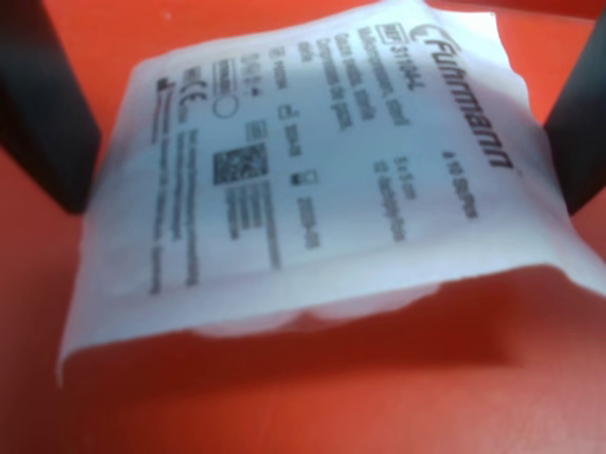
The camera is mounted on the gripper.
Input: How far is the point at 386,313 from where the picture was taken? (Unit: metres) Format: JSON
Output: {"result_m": 0.109}
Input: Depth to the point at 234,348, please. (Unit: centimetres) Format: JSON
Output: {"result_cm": 10.6}
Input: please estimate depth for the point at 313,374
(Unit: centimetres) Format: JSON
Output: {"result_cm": 10.3}
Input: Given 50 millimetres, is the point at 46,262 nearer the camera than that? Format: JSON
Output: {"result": false}
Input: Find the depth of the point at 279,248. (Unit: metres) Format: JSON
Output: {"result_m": 0.077}
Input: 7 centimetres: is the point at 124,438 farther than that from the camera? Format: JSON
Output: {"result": true}
